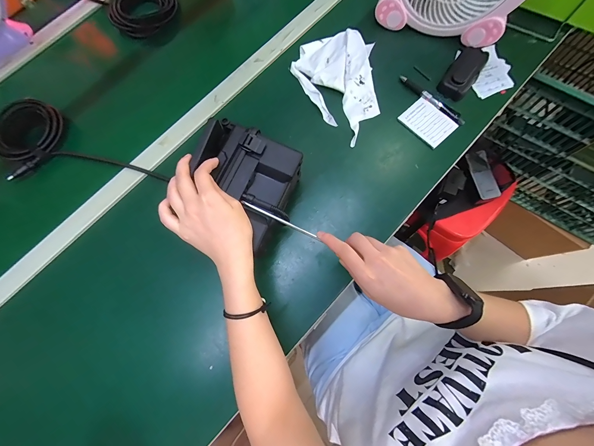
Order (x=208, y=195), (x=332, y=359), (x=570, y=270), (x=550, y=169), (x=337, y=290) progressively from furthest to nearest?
(x=570, y=270) → (x=550, y=169) → (x=332, y=359) → (x=337, y=290) → (x=208, y=195)

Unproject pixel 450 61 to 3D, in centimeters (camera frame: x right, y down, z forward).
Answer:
(29.4, -31.1, 50.7)

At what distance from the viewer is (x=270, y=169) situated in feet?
1.23

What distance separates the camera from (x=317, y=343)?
553mm

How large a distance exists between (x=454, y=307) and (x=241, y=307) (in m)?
0.25

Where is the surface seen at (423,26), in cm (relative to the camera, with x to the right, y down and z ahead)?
(24.2, -37.5, 50.4)

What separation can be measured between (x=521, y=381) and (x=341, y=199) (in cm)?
31.6

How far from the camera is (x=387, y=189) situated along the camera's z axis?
470 millimetres

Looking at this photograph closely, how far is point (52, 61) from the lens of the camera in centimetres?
68.2

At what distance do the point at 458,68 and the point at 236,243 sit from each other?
0.49 meters

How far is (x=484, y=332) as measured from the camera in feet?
1.12

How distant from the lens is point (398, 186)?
471 millimetres

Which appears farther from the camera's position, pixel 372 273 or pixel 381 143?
pixel 381 143

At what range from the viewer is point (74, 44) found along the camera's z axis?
77.5 cm

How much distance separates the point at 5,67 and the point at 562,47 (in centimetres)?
144.3

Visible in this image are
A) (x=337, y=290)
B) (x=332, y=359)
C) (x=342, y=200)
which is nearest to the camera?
(x=337, y=290)

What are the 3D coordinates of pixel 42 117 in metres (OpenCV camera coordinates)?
(-0.496, -0.205, 0.515)

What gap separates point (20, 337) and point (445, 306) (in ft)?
2.20

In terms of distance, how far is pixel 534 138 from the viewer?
0.65 meters

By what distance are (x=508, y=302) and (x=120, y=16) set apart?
0.90 m

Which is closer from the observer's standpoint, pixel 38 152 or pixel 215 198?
pixel 215 198

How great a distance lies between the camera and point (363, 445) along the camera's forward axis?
32.6cm
